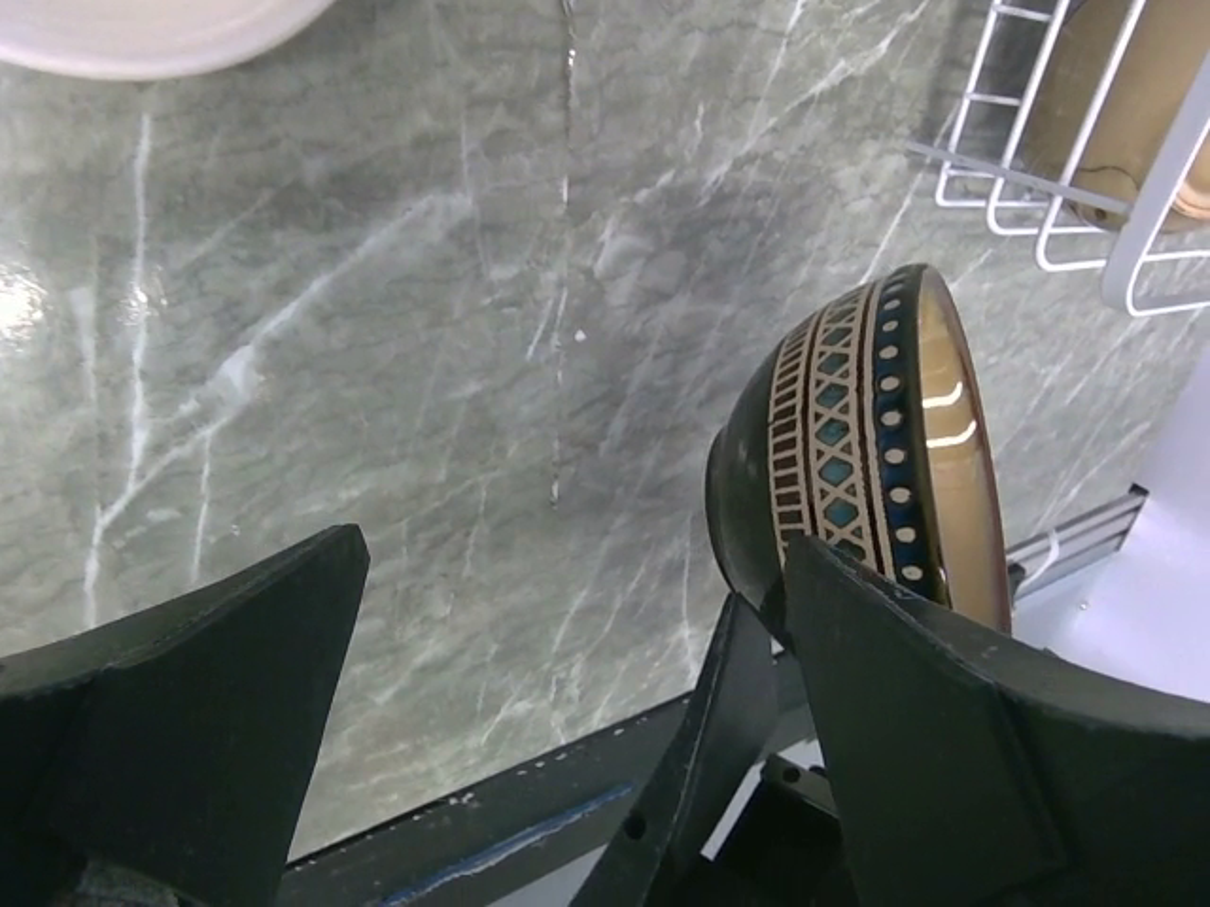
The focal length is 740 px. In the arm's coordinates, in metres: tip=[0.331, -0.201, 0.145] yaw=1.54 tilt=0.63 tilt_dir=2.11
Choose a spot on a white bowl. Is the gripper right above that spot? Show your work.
White bowl: at (95, 38)
Spot straight below the gripper: (381, 329)
Gap right in the image ≈ -0.056 m
Gap up in the image ≈ 0.088 m
Image right, in the arm's axes = (cos(yaw), sin(yaw)) = (cos(1.54), sin(1.54)) = (0.031, 1.000)
Image up, in the arm's axes = (-sin(yaw), cos(yaw)) = (-1.000, 0.031)
Move = gap right · image right + gap up · image up = -0.056 · (0.031, 1.000) + 0.088 · (-1.000, 0.031) = (-0.090, -0.053) m
New position = tip + move = (0.331, -0.201) + (-0.090, -0.053) = (0.241, -0.254) m
Length of the move = √((-0.090)² + (-0.053)²) = 0.104 m
Lined up (within 0.02 m)? 0.104 ≥ 0.02, so no
